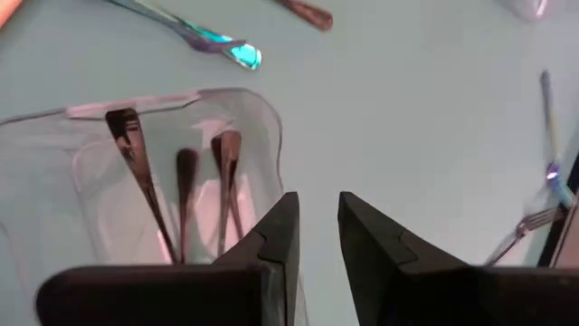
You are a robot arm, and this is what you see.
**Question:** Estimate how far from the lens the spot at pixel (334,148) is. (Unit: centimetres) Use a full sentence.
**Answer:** Relative to the camera, the spot at pixel (334,148) sits at a depth of 32.5 centimetres.

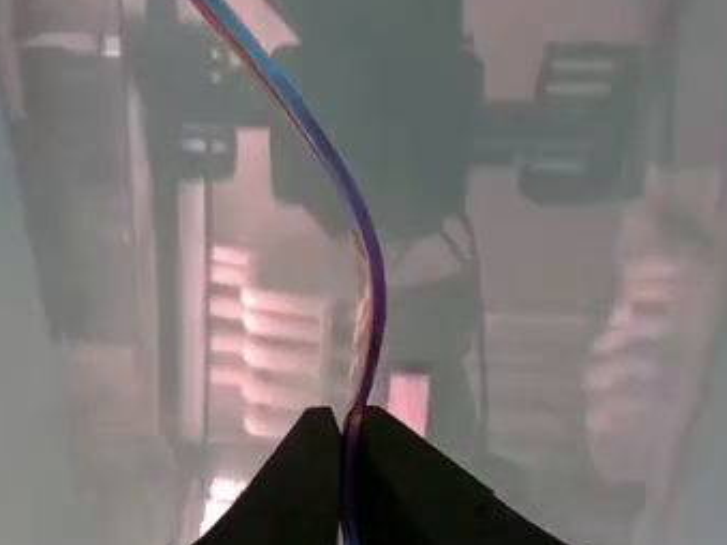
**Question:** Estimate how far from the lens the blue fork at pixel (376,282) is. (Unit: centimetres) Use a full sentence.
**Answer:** Relative to the camera, the blue fork at pixel (376,282) sits at a depth of 14.8 centimetres.

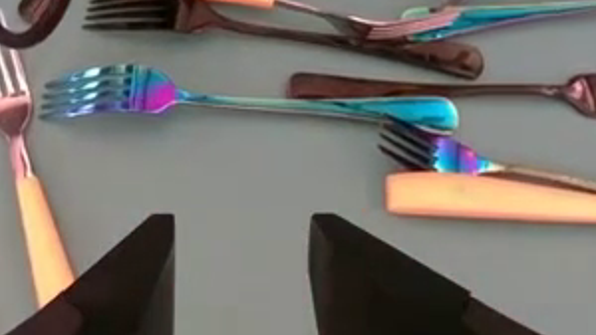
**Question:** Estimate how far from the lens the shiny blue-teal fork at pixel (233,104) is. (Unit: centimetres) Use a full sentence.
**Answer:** Relative to the camera, the shiny blue-teal fork at pixel (233,104) sits at a depth of 31.3 centimetres.

